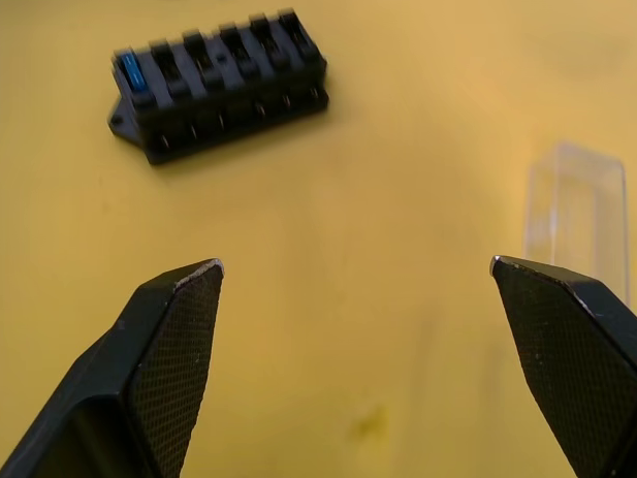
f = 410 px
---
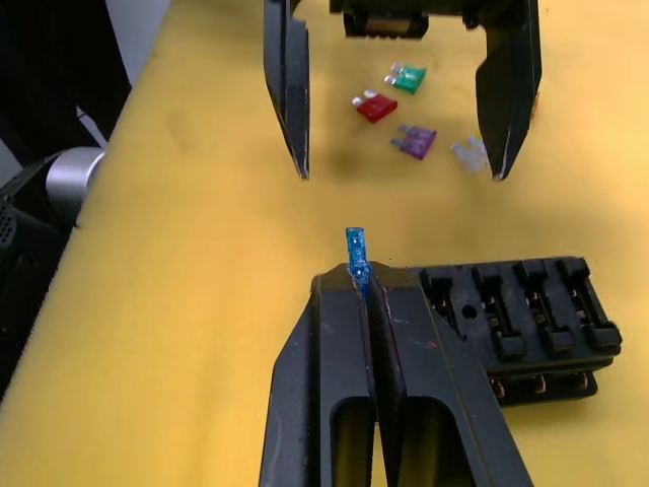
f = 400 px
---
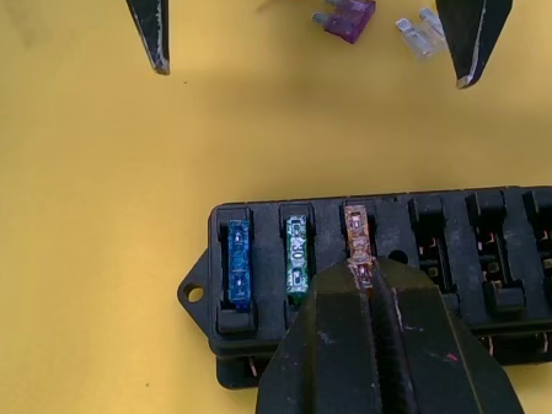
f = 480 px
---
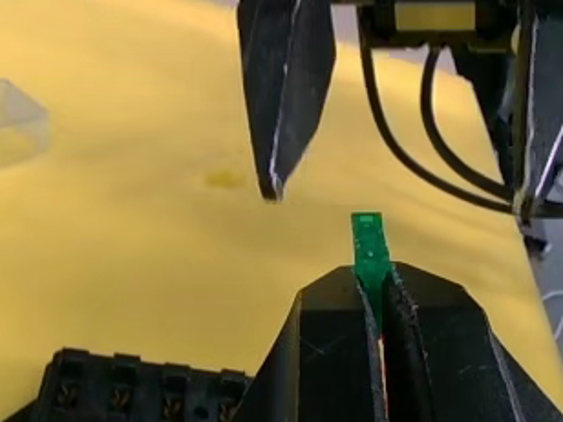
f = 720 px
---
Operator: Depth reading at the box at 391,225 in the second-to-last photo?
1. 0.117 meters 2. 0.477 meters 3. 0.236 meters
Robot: 1
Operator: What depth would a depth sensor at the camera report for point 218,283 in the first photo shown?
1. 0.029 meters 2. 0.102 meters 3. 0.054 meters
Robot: 2
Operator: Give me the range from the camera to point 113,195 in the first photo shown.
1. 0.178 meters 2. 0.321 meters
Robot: 1
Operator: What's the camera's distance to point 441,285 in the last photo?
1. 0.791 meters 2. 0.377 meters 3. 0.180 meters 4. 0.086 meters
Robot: 4
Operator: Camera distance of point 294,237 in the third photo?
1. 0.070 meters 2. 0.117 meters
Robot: 2
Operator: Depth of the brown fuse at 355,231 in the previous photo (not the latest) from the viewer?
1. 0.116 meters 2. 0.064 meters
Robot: 1
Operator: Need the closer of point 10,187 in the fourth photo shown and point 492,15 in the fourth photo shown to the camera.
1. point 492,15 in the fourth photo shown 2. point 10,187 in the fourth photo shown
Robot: 1
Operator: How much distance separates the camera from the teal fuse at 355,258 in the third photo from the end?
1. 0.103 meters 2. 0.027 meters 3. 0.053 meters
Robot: 1
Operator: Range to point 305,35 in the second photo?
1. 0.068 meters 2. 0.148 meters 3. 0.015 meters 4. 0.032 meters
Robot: 2
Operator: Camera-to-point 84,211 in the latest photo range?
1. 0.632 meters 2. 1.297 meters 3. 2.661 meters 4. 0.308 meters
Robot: 4
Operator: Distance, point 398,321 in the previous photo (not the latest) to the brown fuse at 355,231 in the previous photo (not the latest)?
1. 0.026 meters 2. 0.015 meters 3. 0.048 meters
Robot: 3
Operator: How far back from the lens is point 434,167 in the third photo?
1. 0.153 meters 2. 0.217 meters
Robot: 1
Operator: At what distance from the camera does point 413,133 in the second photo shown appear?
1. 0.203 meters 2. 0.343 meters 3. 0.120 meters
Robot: 1
